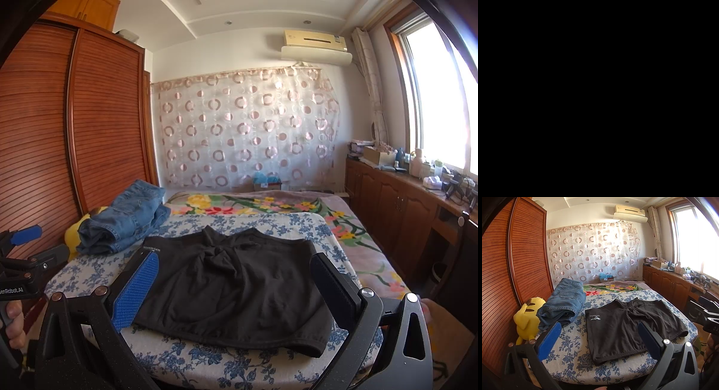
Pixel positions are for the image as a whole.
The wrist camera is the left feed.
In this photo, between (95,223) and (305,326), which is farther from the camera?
(95,223)

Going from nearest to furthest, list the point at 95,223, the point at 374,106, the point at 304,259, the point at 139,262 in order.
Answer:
the point at 139,262 → the point at 304,259 → the point at 95,223 → the point at 374,106

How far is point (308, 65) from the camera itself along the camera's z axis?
1652 mm

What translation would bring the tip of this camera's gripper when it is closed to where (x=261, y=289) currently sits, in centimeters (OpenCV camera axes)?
(4.1, 10.4, 13.0)

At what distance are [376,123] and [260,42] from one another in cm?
166.8

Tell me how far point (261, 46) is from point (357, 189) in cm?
202.4

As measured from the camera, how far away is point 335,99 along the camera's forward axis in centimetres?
172.8

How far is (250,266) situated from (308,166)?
6.563 feet

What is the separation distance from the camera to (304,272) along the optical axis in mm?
298

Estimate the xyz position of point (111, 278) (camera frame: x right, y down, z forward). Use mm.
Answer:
(-263, 171, 306)

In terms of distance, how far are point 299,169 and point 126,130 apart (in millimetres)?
1852

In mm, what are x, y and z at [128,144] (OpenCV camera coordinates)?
(-763, -392, 1131)

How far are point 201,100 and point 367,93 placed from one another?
215.6 cm

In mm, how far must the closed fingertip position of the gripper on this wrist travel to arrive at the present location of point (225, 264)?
221

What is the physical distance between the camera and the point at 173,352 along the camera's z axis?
17.2 centimetres

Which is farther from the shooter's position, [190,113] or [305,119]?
[190,113]

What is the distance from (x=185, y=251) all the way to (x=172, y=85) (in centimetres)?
234.8

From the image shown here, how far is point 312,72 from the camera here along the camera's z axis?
5.467ft

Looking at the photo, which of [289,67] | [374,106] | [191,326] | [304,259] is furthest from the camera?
[289,67]

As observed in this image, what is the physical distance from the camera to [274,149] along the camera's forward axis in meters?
2.08

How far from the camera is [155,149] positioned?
89.97 inches

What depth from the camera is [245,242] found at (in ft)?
1.33

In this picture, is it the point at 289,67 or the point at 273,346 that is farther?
the point at 289,67

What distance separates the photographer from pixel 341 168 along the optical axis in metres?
1.99

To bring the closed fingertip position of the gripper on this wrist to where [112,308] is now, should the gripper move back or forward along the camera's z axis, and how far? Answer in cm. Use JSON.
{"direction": "back", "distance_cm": 7.4}

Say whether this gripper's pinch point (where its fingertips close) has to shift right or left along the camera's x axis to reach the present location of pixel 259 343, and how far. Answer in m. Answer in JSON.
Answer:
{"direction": "right", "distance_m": 0.031}

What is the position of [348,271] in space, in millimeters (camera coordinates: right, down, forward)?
(220, 140, 285)
